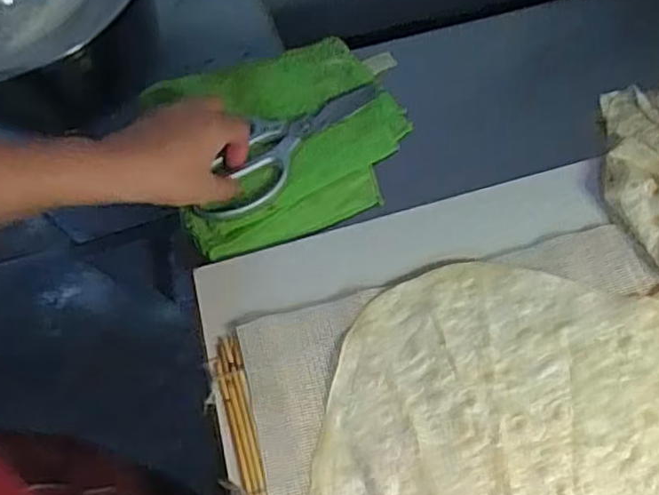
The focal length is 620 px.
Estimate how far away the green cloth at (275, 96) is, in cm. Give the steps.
Edge pixels: (180, 210), (399, 146)
Real span ≈ 21.6 cm
Span in the image = √((399 − 180)² + (210 − 146)²) = 228 px
Distance from the camera = focal length × real span ÷ span in the image = 620 × 21.6 ÷ 228 = 58.7 cm
